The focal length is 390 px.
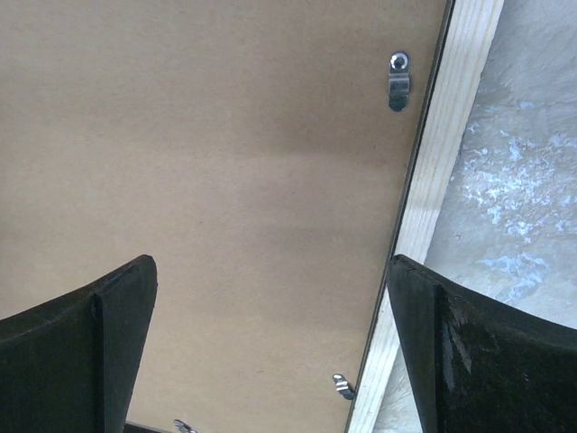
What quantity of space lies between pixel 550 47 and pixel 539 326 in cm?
11.8

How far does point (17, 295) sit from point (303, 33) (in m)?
0.277

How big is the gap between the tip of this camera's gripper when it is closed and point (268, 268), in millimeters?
79

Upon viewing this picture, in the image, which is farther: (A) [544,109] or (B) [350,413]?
(B) [350,413]

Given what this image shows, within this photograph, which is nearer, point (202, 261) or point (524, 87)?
point (524, 87)

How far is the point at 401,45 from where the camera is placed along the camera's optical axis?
0.158 meters

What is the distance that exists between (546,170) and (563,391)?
0.455 feet

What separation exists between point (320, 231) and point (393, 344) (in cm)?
8.5

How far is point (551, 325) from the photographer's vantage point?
0.085m

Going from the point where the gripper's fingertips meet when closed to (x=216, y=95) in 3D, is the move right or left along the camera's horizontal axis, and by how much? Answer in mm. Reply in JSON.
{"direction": "left", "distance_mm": 27}

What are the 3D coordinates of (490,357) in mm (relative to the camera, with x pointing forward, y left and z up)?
(80, -41, -29)

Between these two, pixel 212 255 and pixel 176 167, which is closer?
pixel 176 167

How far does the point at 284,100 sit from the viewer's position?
178mm

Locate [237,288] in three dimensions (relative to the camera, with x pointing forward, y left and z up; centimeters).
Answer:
(23.9, 3.1, -4.4)

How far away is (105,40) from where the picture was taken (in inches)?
7.09

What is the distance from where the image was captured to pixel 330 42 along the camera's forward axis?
0.535ft

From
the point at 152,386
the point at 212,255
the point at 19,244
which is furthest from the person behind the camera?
the point at 152,386

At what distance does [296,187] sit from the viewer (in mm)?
198

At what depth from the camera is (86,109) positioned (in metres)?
0.199

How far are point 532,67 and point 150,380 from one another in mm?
314

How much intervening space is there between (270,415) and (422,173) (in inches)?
8.54

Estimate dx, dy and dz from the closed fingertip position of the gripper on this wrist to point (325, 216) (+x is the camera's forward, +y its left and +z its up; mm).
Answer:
(53, -26, 18)

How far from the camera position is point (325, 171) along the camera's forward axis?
0.627 ft

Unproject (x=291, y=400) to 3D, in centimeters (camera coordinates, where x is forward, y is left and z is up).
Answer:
(27.9, -0.2, -13.2)

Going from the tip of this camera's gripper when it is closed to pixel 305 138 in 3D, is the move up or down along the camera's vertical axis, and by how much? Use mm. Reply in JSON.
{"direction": "up", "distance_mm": 54}

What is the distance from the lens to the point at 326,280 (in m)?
0.222

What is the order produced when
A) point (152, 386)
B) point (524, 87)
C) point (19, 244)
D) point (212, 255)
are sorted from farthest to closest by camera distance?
point (152, 386) > point (19, 244) > point (212, 255) > point (524, 87)
